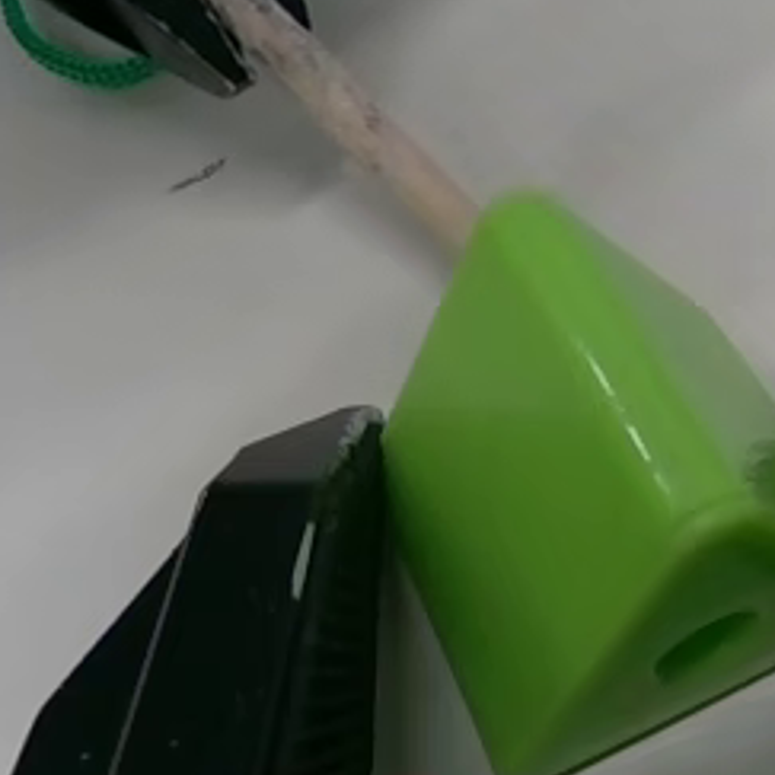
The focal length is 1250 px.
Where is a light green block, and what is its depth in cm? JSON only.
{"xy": [601, 499], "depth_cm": 7.6}
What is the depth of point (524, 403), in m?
0.08
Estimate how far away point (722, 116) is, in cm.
12.1
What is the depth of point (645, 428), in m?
0.07
